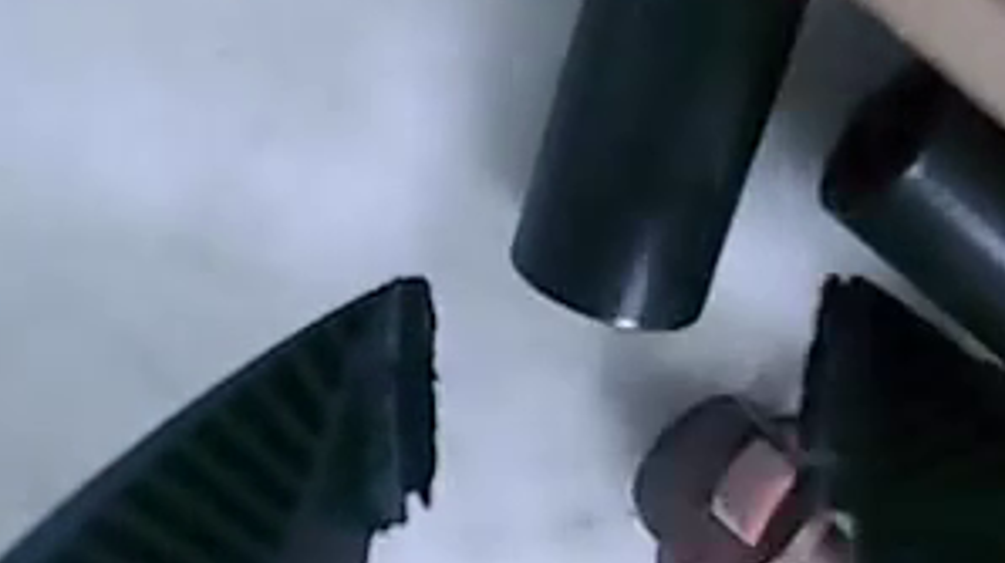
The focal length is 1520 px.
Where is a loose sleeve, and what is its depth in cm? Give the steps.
Position in the image: (666, 102)
Edge pixels: (559, 80), (757, 146)
Apparent size = sqrt((757 - 559)**2 + (146 - 80)**2) = 209 px
True size ~ 2.0 cm
Distance from the camera = focal length * true size / apparent size = 1520 * 2.0 / 209 = 14.5 cm
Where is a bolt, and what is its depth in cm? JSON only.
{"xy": [723, 507], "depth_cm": 15.1}
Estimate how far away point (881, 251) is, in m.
0.143
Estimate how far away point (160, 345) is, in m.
0.168
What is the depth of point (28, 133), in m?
0.164
